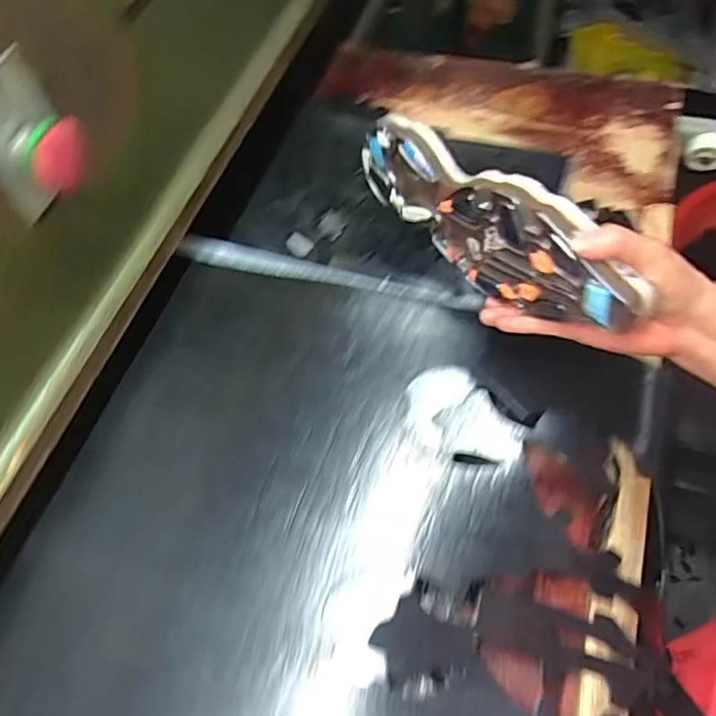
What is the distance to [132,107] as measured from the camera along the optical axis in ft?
1.663

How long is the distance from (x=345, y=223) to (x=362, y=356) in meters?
0.206

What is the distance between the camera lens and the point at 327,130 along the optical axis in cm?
73.4

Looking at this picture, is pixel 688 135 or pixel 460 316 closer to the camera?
pixel 460 316

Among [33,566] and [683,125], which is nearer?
[33,566]

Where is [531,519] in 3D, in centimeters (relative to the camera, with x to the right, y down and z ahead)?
(12.7, 11.8, 44.2)

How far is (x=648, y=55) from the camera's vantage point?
4.992ft

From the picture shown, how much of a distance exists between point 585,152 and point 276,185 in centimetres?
35.9

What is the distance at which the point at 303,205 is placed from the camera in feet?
2.221

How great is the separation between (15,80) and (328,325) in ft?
0.938

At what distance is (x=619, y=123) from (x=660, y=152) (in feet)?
0.207

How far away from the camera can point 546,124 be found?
2.377 feet

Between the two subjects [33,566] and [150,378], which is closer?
[33,566]

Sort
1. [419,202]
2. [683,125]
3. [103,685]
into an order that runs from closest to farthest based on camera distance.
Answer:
[103,685] → [419,202] → [683,125]

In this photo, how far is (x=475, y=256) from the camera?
0.478 m

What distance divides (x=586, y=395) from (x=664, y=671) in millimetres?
580

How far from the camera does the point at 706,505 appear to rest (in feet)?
3.444

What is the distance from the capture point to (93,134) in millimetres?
502

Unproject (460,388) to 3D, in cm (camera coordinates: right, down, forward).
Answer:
(8.4, 2.5, 49.4)

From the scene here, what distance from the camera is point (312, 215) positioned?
2.191 ft

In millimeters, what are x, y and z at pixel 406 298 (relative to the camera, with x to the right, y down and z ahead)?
(45, -55, 549)

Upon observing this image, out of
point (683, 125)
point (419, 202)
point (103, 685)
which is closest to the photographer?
point (103, 685)

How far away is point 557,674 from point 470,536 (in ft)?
0.354
